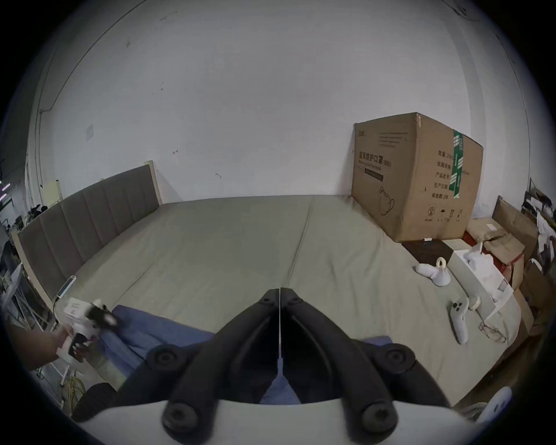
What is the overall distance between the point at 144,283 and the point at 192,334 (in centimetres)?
27.6

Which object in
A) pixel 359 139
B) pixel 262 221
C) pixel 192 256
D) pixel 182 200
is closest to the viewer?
pixel 192 256

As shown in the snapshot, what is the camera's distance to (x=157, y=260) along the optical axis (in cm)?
50.0

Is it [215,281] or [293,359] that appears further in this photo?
[215,281]

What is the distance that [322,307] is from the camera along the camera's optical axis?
1.106 ft

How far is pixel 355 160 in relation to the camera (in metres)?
0.950

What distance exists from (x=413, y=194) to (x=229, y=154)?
104.3 centimetres

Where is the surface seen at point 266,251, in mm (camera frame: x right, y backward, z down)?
(-37, -547, 95)

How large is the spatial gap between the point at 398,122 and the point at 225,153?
99.3 cm

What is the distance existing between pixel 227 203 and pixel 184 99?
33.10 inches

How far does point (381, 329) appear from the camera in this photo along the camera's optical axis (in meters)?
0.260

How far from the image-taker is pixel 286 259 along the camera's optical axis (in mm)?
501

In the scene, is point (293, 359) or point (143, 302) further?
point (143, 302)

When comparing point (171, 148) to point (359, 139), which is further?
point (171, 148)

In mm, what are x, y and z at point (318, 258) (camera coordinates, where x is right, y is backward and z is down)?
(128, -497, 111)

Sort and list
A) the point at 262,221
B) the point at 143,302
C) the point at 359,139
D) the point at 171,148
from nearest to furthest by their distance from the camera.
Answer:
the point at 143,302 < the point at 262,221 < the point at 359,139 < the point at 171,148

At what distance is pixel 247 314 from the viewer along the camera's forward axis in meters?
0.079

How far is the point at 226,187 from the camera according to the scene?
1113mm

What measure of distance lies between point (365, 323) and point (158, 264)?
2.168ft

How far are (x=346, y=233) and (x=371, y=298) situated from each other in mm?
317

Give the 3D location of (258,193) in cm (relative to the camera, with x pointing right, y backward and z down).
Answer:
(-13.8, -112.6, -20.0)

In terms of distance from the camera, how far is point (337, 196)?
1.046 metres

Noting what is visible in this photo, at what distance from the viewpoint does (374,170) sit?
27.87 inches
